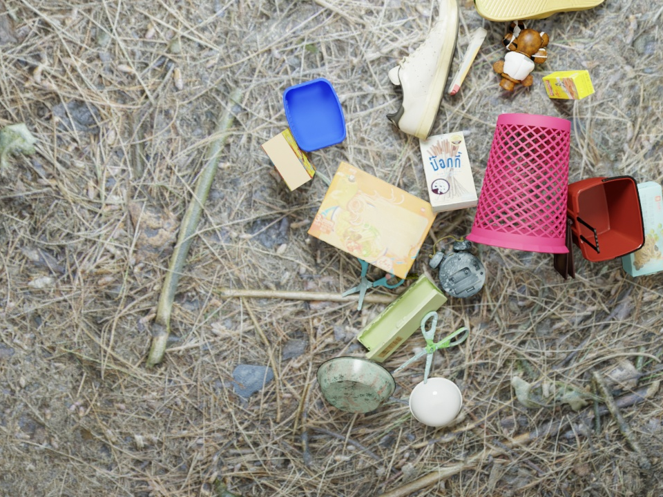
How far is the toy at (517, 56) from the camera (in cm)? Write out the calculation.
Edge pixels: (534, 29), (504, 89)
True span across the view ≈ 11.8 cm
Apparent span = √((534 - 504)² + (89 - 29)²) = 67 px
Focal length ≈ 630 px
Distance from the camera = focal length × true span / apparent span = 630 × 11.8 / 67 = 111.0 cm
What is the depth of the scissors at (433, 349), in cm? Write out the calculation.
Edge pixels: (431, 311), (397, 372)
True span across the view ≈ 13.9 cm
Apparent span = √((431 - 397)² + (372 - 311)²) = 70 px
Distance from the camera = focal length × true span / apparent span = 630 × 13.9 / 70 = 125.1 cm
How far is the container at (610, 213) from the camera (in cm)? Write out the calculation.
Edge pixels: (604, 177), (604, 260)
True span across the view ≈ 14.8 cm
Apparent span = 260 - 177 = 83 px
Distance from the camera = focal length × true span / apparent span = 630 × 14.8 / 83 = 112.3 cm
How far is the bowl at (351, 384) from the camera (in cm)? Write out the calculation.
Edge pixels: (318, 384), (395, 384)
True span across the view ≈ 14.9 cm
Apparent span = 395 - 318 = 77 px
Distance from the camera = focal length × true span / apparent span = 630 × 14.9 / 77 = 121.9 cm
